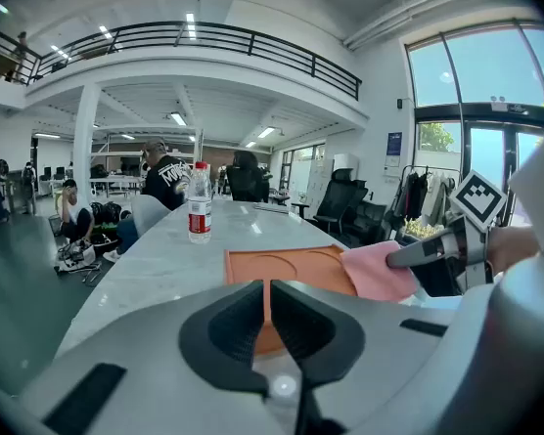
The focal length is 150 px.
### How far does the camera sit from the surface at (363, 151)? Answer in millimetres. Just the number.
2812

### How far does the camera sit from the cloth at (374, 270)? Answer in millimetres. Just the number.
207

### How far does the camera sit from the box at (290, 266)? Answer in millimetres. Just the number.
245

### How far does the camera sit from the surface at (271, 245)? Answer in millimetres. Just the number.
454

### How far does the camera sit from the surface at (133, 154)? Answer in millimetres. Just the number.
1621

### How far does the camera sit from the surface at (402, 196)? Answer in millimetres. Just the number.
1943

